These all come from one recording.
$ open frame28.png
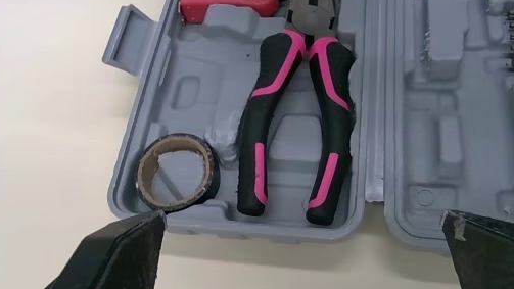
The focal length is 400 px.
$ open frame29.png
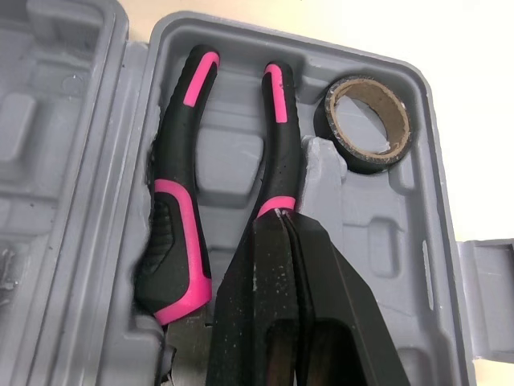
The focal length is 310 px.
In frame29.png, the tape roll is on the right.
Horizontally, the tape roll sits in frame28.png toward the left.
